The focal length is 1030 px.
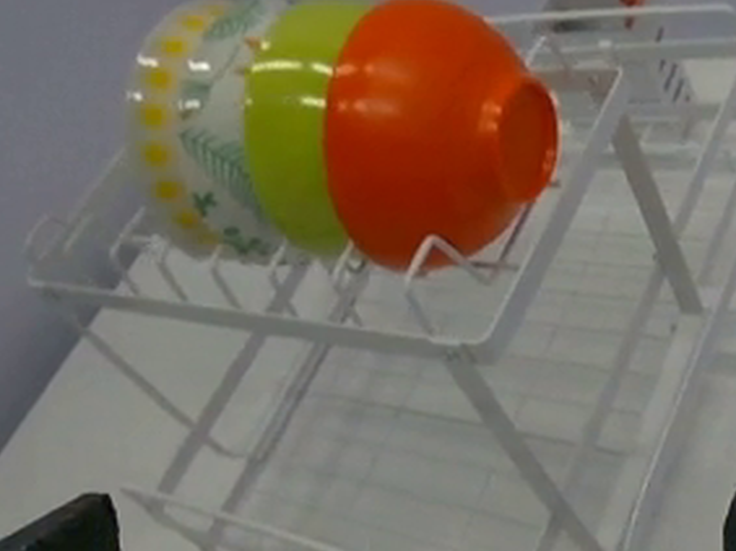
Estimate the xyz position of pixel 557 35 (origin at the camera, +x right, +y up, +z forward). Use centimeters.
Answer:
(13.3, 16.6, 72.1)

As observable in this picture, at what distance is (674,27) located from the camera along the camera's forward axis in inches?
32.76

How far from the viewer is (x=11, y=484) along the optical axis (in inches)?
34.51

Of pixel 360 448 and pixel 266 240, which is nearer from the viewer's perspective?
pixel 266 240

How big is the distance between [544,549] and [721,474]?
0.14 metres

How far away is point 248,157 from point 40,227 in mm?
633

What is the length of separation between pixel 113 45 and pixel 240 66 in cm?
67.1

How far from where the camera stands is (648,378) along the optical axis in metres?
0.63

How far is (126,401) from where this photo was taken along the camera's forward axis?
878 millimetres

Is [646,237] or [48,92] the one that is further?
[48,92]

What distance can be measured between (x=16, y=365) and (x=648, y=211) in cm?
67.0

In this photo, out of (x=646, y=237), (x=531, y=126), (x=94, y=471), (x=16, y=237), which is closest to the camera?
(x=531, y=126)

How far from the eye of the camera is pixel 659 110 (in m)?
0.72

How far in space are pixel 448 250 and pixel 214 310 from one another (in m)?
0.13

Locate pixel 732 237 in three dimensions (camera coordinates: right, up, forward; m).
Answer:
(0.243, 0.025, 0.672)

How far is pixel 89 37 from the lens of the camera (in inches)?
40.49

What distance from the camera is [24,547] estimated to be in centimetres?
11.7

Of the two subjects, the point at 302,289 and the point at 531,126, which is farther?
the point at 302,289

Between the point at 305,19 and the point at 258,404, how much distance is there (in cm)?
42.9

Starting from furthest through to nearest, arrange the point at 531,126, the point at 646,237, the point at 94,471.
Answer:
the point at 94,471 > the point at 646,237 > the point at 531,126

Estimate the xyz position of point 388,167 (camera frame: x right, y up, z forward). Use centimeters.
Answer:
(0.8, 3.9, 38.5)

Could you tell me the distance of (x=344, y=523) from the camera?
0.67 meters

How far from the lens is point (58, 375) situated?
0.95 meters
